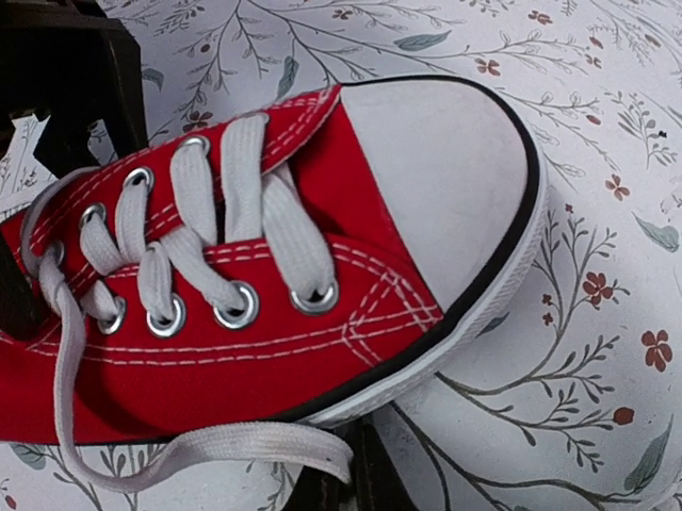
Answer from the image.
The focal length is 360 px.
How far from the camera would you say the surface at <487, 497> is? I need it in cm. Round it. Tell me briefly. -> 9 centimetres, roughly.
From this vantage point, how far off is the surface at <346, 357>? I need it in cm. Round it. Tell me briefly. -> 7 centimetres or so.
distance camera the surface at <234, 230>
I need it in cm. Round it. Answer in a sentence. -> It's 8 centimetres away.
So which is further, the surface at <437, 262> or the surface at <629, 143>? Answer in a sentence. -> It's the surface at <629, 143>.
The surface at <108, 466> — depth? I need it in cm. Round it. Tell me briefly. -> Somewhere near 9 centimetres.
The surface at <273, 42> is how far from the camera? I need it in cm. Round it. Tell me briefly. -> 17 centimetres.
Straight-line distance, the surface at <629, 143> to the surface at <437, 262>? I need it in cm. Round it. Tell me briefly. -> roughly 14 centimetres
